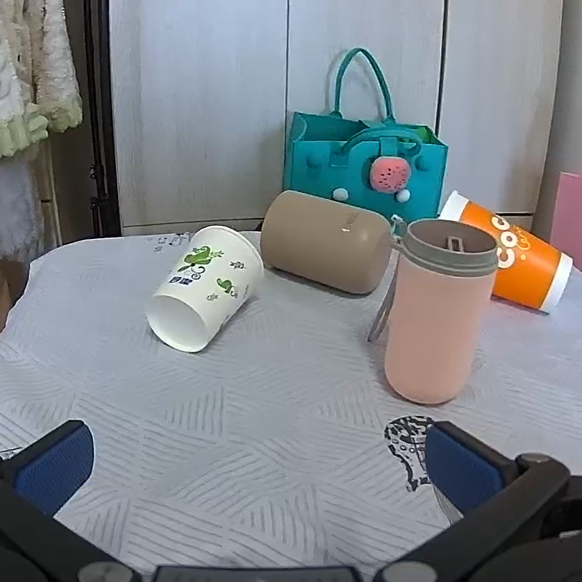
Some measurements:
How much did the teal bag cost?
Can't tell from the photo.
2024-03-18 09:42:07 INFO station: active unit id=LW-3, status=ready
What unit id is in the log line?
The unit id is LW-3.
the white paper cup seen at x=205, y=298 how wide
(in inches)
2.3
What's the camera depth reading for the table seen at x=177, y=431? (in inches)
12.2
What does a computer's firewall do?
It filters network traffic to block unwanted connections.
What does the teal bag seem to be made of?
It seems to be made of felt.
Figure out the length of the white paper cup seen at x=205, y=298. (in inches)
4.0
Hey, which is nearer the camera, the upright pink tumbler seen at x=435, y=312 or the white paper cup seen at x=205, y=298?
upright pink tumbler
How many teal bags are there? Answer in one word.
One
